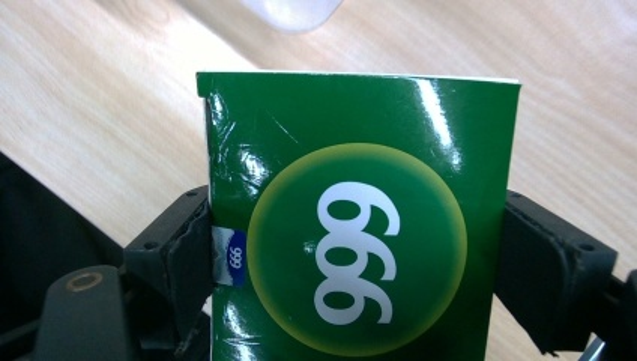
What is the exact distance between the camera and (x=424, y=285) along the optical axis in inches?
3.18

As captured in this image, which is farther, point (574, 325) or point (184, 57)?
point (184, 57)

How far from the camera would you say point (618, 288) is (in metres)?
0.063

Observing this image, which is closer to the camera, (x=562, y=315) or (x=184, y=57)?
(x=562, y=315)

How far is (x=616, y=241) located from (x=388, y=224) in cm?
23.2

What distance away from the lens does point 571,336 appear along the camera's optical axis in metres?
0.066

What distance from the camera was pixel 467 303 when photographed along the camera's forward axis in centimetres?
8.2

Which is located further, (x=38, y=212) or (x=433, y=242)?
(x=38, y=212)

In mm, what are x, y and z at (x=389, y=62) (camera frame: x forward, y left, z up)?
(212, -47, 77)

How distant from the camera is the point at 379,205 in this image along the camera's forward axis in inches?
3.08

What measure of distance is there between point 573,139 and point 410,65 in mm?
119

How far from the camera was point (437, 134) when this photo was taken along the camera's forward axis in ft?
0.249

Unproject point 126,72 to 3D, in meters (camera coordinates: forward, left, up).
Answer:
(0.208, 0.123, 0.069)

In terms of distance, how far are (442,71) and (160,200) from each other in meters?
0.202

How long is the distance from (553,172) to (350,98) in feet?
0.675

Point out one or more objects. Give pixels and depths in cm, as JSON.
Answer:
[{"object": "small green carton", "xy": [361, 218], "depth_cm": 7.9}]

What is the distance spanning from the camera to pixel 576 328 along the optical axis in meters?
0.065

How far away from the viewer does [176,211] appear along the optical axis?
79 mm
